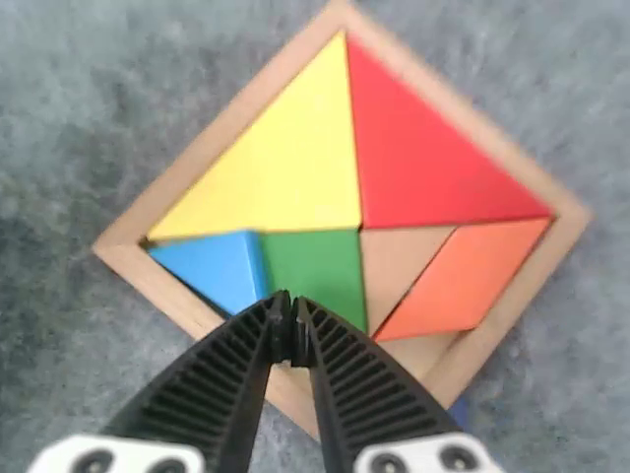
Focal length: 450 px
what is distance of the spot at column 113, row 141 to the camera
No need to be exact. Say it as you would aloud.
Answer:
One hundred fifty-three millimetres.
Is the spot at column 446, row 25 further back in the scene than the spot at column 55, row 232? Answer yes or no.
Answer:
Yes.
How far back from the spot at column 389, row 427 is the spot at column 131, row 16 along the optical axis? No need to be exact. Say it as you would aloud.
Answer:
Seventy-six millimetres.
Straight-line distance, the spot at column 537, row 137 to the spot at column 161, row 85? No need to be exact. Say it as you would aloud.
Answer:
One hundred forty millimetres.
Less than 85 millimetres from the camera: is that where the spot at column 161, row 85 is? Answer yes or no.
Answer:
No.
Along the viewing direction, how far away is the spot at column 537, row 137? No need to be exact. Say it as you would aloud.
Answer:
One hundred seventy-one millimetres.
